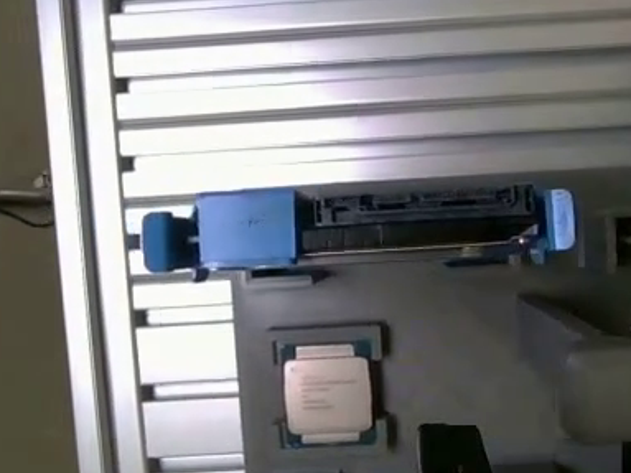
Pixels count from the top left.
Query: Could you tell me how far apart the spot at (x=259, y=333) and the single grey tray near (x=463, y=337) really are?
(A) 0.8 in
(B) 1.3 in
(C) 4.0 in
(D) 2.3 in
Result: C
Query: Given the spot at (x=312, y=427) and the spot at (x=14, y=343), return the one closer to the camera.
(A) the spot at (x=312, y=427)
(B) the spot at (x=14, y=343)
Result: A
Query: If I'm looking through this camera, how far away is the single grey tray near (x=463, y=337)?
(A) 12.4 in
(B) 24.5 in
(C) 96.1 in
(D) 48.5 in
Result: A
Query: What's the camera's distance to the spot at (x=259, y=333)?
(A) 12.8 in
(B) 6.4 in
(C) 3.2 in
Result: A
